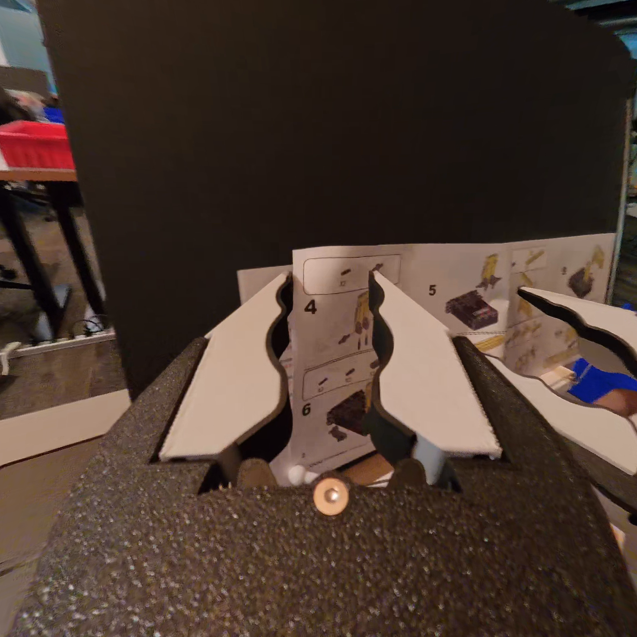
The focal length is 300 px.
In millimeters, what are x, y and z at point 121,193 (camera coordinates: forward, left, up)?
(116, 74, 49)

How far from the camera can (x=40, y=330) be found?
1.514 meters

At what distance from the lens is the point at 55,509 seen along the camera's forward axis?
290mm

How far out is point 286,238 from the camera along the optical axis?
14.5 centimetres

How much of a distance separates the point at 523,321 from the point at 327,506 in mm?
251

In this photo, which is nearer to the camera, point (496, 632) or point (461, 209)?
point (496, 632)

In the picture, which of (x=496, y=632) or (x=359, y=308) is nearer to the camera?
(x=496, y=632)

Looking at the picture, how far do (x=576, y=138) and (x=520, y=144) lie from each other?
0.077 metres

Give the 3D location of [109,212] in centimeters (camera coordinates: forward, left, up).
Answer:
(11.6, 7.9, 4.1)

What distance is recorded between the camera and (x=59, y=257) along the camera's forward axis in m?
2.167

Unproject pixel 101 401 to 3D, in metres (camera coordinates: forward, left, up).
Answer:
(0.384, 0.260, -0.098)

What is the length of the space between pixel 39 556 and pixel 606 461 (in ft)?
1.250

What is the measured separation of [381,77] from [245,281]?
12.6cm

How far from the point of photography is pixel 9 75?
9.136 feet

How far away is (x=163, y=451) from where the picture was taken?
66 mm

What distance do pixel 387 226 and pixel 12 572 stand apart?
356mm

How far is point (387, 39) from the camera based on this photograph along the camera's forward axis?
0.144 m

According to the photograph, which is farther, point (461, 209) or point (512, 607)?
point (461, 209)

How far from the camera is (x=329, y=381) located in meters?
0.168

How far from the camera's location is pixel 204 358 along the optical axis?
0.289ft

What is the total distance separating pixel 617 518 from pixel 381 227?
41.2 cm
